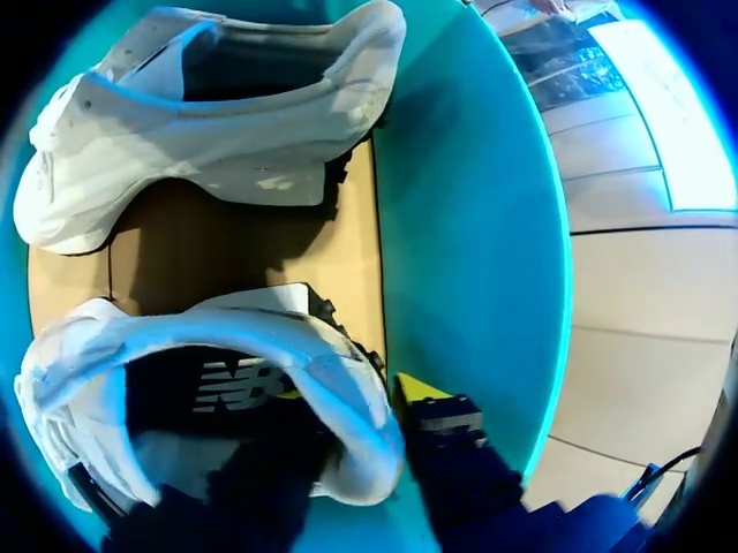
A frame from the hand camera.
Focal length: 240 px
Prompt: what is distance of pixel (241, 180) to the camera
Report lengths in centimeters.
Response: Estimated at 11.1 cm.

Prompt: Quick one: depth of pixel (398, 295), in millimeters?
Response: The depth is 167 mm.

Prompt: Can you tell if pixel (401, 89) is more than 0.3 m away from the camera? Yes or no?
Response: No

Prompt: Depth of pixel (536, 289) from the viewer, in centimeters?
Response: The depth is 7.7 cm.

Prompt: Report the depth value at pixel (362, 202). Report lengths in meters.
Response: It's 0.178 m away.

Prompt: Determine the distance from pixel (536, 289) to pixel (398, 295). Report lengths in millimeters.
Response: I'd say 100 mm.

